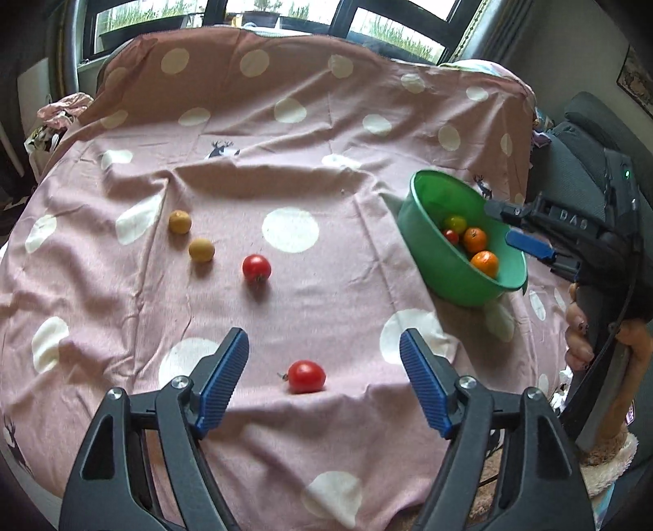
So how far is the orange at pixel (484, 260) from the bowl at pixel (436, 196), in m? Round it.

0.13

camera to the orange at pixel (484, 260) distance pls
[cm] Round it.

30

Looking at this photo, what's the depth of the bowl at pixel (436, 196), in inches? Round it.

14

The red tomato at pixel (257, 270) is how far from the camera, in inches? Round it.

9

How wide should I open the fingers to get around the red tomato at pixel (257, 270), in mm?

27

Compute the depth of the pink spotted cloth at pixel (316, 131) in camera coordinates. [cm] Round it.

41

